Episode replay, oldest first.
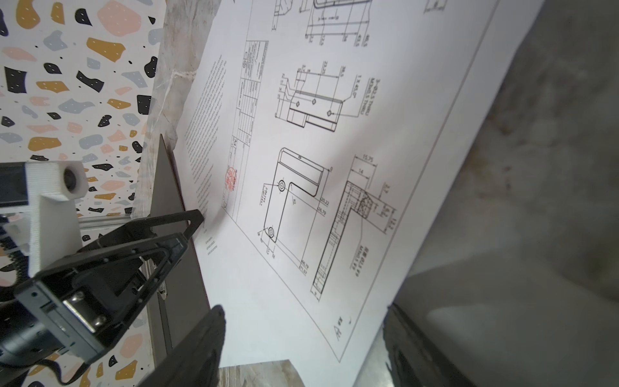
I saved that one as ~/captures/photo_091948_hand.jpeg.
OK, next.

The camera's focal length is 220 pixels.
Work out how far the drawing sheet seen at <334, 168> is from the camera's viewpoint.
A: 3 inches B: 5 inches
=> B
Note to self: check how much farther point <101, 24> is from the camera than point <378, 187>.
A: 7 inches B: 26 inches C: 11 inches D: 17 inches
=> C
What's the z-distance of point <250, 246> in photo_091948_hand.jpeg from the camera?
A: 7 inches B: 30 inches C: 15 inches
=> A
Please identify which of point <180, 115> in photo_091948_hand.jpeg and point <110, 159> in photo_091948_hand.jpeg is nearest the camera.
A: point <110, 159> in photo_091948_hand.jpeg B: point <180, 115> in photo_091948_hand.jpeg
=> B
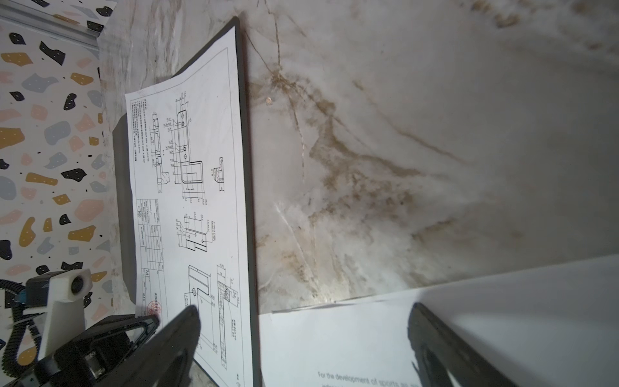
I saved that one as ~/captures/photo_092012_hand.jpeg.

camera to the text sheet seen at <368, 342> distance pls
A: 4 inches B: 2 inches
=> A
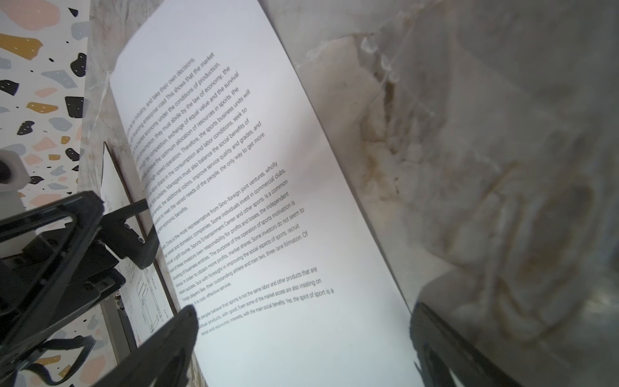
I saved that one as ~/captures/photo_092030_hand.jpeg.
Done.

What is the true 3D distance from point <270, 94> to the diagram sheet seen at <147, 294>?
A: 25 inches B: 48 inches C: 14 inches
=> C
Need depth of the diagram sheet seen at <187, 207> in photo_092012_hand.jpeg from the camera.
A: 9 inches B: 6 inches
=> A
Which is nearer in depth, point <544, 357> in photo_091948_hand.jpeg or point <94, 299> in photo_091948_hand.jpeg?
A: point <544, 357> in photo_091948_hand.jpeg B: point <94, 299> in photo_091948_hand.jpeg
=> A
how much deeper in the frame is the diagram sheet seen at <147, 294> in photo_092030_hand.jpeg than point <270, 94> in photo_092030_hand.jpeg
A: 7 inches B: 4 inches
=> A
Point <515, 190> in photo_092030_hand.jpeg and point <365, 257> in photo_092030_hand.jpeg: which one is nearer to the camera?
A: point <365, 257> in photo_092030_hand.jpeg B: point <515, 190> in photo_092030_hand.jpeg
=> B
